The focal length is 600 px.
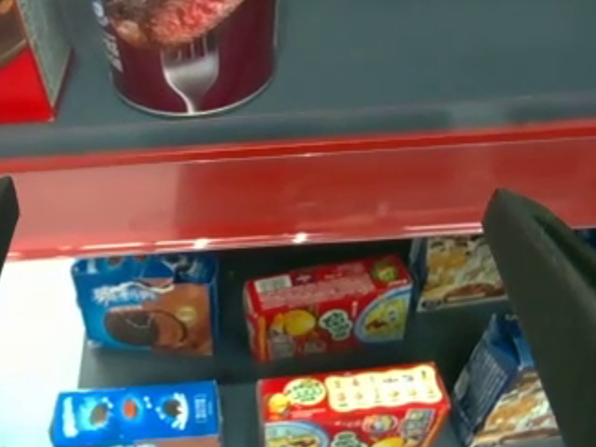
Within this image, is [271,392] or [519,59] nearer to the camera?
[519,59]

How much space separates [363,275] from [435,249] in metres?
0.061

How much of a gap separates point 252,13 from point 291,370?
384mm

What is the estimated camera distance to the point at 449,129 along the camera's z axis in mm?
230

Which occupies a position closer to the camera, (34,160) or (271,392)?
(34,160)

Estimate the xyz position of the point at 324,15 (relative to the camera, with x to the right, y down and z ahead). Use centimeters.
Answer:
(1.0, -9.0, 26.7)

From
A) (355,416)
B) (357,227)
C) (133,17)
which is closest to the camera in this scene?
(133,17)

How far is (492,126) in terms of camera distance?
0.233 metres

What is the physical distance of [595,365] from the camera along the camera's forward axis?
0.096 meters

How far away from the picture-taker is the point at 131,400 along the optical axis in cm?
43.7

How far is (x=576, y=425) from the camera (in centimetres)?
10.1

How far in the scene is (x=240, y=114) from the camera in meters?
0.221

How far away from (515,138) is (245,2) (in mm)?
108

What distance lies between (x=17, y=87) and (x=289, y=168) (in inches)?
3.99

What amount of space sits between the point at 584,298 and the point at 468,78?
0.522 feet

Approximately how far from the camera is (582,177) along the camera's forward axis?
0.242 metres

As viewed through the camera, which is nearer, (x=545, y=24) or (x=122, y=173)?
(x=122, y=173)

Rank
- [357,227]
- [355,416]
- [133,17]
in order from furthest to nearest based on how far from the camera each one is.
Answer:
[355,416] → [357,227] → [133,17]

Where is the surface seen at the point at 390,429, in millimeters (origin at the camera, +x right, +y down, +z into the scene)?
(67, 153, 459)

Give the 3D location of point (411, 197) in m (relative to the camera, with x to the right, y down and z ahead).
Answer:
(0.041, -0.010, 0.236)

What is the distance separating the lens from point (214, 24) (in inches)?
7.72

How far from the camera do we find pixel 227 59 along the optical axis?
8.14 inches

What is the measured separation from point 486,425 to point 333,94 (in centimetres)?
32.6
